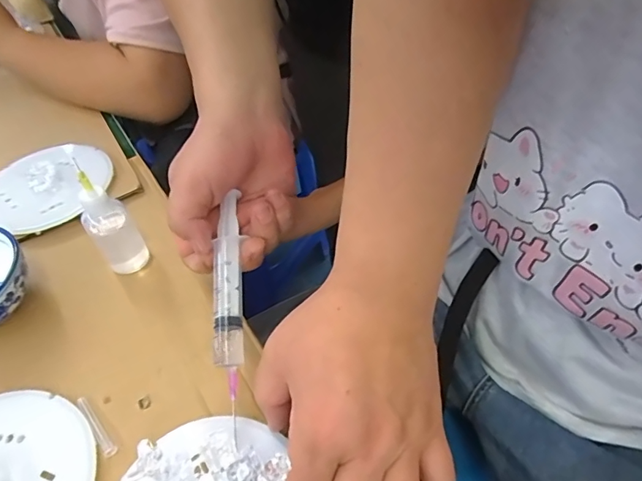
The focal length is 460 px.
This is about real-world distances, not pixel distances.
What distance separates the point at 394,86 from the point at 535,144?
0.13 m

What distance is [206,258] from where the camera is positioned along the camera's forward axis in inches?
13.72

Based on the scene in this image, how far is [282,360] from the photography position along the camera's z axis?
27.7 cm

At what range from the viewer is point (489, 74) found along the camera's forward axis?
8.41 inches

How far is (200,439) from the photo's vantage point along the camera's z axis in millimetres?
302

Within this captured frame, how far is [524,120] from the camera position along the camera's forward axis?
0.29 meters

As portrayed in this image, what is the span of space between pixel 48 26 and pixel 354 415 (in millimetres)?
870

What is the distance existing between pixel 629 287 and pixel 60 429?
1.269 ft

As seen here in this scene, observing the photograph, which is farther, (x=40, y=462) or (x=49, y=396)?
(x=49, y=396)

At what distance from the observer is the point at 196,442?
0.30m

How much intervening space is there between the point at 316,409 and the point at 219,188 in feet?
0.57

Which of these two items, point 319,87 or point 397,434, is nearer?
point 397,434

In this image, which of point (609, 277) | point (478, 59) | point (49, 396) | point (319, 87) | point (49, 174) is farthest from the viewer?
point (319, 87)

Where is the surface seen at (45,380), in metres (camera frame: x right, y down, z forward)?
(-0.206, 0.105, 0.343)

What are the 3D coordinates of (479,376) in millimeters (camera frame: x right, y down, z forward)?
(154, 132, 445)

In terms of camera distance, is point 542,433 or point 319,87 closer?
point 542,433

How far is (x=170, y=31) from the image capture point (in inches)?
21.33

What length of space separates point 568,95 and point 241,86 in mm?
230

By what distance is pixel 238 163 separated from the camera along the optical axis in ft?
1.11

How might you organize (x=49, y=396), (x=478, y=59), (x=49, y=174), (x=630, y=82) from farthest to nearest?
(x=49, y=174) → (x=49, y=396) → (x=630, y=82) → (x=478, y=59)

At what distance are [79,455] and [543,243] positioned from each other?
348mm

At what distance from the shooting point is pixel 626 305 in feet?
0.97

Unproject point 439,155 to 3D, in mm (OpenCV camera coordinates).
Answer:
(59, -42, 226)
